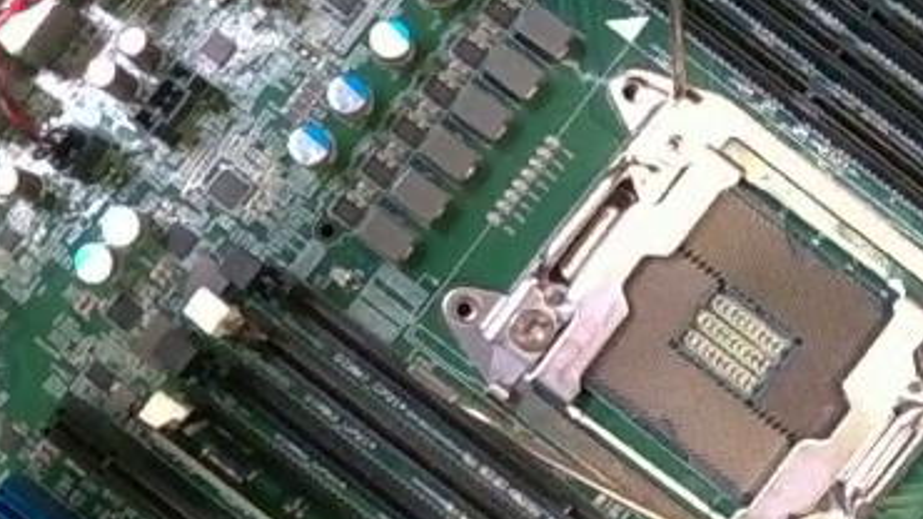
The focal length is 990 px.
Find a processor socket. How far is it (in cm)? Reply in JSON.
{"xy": [722, 305], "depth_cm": 19.9}
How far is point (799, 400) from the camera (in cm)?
19.8
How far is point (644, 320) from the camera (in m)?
0.199
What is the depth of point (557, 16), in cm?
19.9
